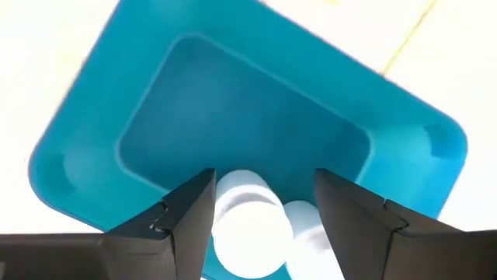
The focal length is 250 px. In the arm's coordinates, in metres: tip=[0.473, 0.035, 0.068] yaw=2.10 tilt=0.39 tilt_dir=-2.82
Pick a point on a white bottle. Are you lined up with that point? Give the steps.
White bottle: pixel (252, 234)
Going straight down, the gripper lands at: (253, 167)
Gap right in the image ≈ -0.008 m
Gap up in the image ≈ -0.023 m
Image right, in the arm's axes = (cos(yaw), sin(yaw)) = (cos(2.10), sin(2.10)) = (-0.505, 0.863)
Image up, in the arm's axes = (-sin(yaw), cos(yaw)) = (-0.863, -0.505)
Move = gap right × image right + gap up × image up = -0.008 × (-0.505, 0.863) + (-0.023) × (-0.863, -0.505) = (0.024, 0.005) m
Target = tip + move = (0.473, 0.035) + (0.024, 0.005) = (0.497, 0.040) m
Length of the move = √(0.024² + 0.005²) = 0.025 m
Lined up (within 0.02 m)? 0.025 ≥ 0.02, so no
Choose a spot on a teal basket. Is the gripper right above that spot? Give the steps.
Teal basket: pixel (211, 89)
Going straight down, the gripper lands at: (253, 167)
Gap right in the image ≈ -0.030 m
Gap up in the image ≈ 0.056 m
Image right, in the arm's axes = (cos(yaw), sin(yaw)) = (cos(2.10), sin(2.10)) = (-0.505, 0.863)
Image up, in the arm's axes = (-sin(yaw), cos(yaw)) = (-0.863, -0.505)
Move = gap right × image right + gap up × image up = -0.030 × (-0.505, 0.863) + 0.056 × (-0.863, -0.505) = (-0.033, -0.054) m
Target = tip + move = (0.473, 0.035) + (-0.033, -0.054) = (0.440, -0.019) m
Length of the move = √((-0.033)² + (-0.054)²) = 0.063 m
Lined up (within 0.02 m)? 0.063 ≥ 0.02, so no
